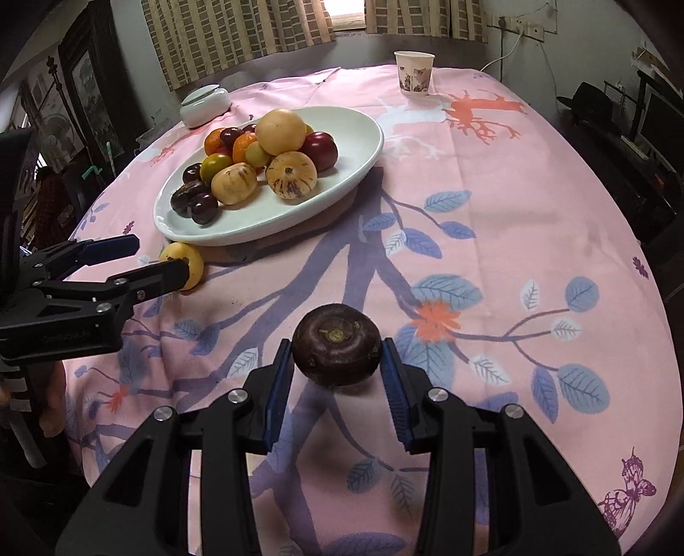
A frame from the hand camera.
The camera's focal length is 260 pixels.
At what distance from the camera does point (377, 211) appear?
It's roughly 207 mm from the lens.
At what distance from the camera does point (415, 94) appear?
It's roughly 368 mm from the lens.
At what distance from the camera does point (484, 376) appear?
It's roughly 115 mm from the lens.
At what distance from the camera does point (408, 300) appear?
It's roughly 154 mm from the lens.
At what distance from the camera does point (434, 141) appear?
It's roughly 257 mm from the lens.
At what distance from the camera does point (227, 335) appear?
It's roughly 163 mm from the lens.
